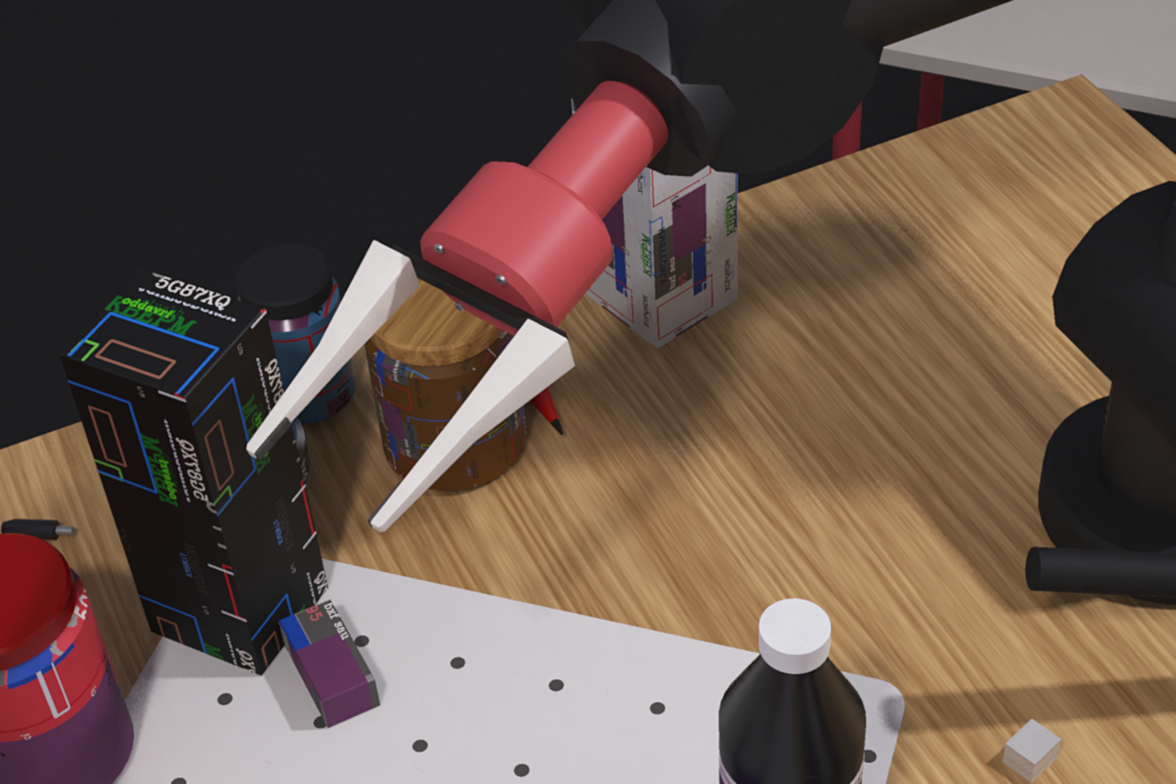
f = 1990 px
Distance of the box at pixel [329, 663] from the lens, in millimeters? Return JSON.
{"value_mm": 1070}
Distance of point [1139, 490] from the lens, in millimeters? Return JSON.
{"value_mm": 1087}
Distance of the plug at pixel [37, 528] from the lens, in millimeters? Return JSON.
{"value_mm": 1171}
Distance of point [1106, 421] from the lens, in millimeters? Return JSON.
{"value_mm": 1101}
